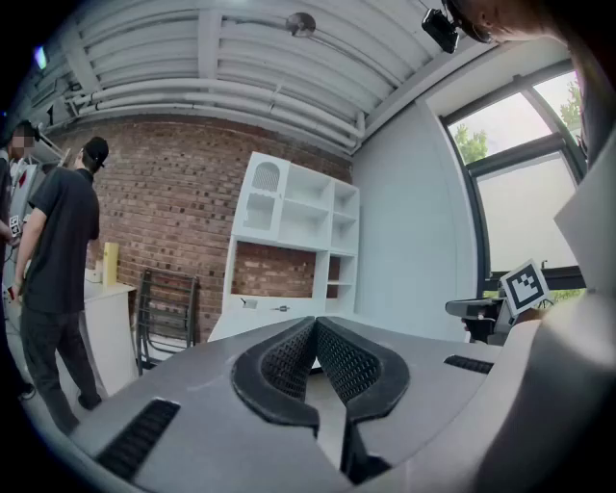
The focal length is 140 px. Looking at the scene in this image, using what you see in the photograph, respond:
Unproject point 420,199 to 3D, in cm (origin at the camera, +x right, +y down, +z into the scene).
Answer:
(82.6, -34.7, 93.7)

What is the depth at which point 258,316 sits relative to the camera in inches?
34.19

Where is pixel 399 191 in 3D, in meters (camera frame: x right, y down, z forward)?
(0.765, -0.471, 1.112)

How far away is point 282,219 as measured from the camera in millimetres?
1255

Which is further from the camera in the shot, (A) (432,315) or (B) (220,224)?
(B) (220,224)

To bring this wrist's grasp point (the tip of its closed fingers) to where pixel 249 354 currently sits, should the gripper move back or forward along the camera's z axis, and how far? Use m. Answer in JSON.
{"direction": "back", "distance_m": 0.053}

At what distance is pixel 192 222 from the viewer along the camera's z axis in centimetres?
100.4

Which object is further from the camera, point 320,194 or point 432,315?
point 320,194

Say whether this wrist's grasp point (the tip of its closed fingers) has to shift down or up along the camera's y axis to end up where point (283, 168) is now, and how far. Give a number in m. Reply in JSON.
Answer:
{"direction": "up", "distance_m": 0.640}

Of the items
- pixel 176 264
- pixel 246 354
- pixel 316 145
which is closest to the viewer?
pixel 246 354

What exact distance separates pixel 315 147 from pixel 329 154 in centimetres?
20.6

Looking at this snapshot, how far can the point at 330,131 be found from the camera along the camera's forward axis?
1.317 metres

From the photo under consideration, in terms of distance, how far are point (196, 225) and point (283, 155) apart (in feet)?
3.610

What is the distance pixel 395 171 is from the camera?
116.8 centimetres

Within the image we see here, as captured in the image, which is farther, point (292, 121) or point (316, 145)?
point (316, 145)

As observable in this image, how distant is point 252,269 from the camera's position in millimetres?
1177

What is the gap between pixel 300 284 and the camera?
4.394 ft

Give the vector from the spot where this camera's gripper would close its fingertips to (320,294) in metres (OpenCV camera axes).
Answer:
(0.060, 0.345, 1.041)

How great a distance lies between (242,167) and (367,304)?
68.49 inches

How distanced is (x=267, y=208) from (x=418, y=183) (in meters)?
1.178

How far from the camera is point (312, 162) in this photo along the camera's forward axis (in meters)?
1.548

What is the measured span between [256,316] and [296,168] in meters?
1.145

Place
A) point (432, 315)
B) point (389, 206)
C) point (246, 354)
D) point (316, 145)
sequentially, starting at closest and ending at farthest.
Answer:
point (246, 354) < point (432, 315) < point (389, 206) < point (316, 145)

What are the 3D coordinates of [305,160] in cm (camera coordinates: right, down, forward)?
(-6.9, -96.2, 151.3)

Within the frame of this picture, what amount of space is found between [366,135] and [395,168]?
0.666 metres

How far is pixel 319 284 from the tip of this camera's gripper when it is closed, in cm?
111.3

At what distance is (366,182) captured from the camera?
151.8 centimetres
